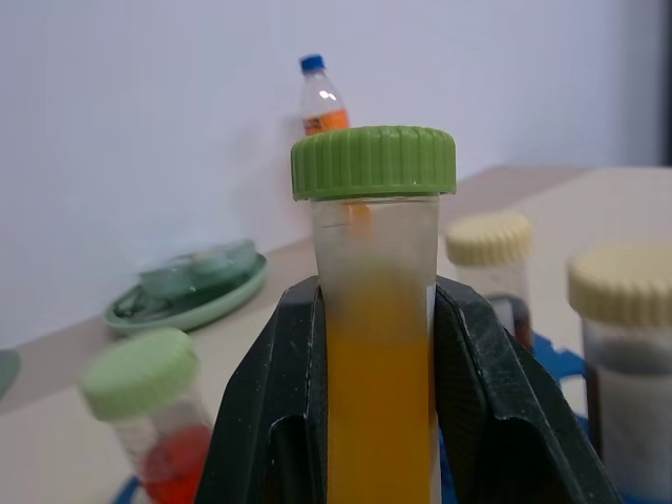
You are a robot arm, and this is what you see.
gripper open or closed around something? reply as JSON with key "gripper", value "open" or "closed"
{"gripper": "closed"}

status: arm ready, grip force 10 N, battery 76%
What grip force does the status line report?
10 N

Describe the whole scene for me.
A black gripper is around a clear tube with a ribbed lid and orange contents. Other capped containers stand nearby on a pale surface, with a greenish dish and a plastic bottle further back. A plain light wall is behind them.

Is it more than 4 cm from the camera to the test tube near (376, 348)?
Yes

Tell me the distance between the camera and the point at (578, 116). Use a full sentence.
From where the picture was taken, the point at (578, 116) is about 91.2 cm away.

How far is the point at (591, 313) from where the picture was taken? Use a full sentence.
As far as I can tell, the point at (591, 313) is 11.9 cm from the camera.

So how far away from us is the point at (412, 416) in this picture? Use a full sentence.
From the viewpoint of this photo, the point at (412, 416) is 8.3 cm away.

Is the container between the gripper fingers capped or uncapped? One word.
Capped

